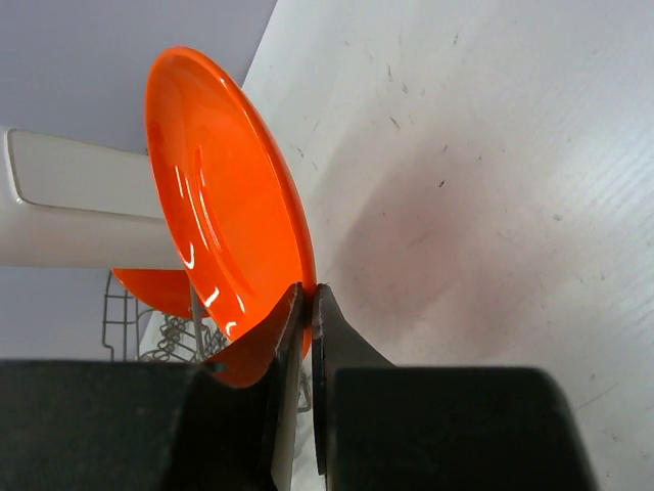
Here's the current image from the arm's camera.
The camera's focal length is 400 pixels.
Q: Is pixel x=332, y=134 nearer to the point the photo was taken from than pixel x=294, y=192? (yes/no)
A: no
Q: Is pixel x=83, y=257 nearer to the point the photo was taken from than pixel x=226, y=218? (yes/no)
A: no
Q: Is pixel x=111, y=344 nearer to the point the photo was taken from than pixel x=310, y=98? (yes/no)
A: no
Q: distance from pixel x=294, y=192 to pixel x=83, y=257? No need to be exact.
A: 0.25 meters
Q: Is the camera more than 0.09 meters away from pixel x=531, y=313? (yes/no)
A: yes
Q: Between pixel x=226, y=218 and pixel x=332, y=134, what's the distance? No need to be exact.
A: 0.17 meters
